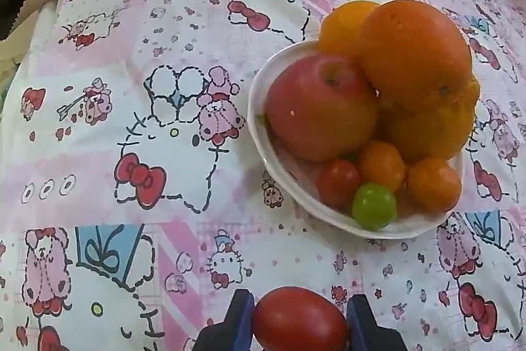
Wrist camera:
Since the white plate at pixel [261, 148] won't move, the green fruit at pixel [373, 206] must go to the left in the image to meet it.
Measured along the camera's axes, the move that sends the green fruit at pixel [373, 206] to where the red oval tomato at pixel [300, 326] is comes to 0.05 metres to the left, 0.05 metres down and 0.10 metres back.
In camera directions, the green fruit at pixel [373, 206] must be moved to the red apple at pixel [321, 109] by 0.04 metres to the left, 0.06 metres up and 0.01 metres back.
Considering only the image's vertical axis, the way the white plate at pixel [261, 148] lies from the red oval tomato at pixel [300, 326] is up.
